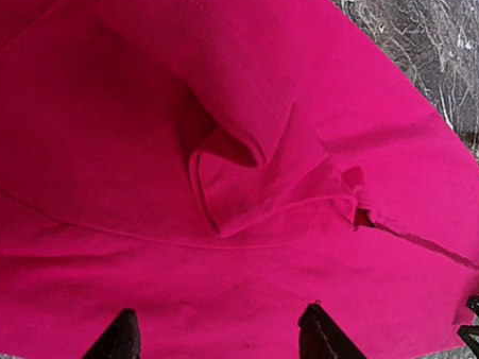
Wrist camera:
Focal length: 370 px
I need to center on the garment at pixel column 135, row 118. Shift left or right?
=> left
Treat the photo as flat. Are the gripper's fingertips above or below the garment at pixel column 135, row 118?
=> below
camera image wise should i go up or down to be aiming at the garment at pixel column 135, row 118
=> up
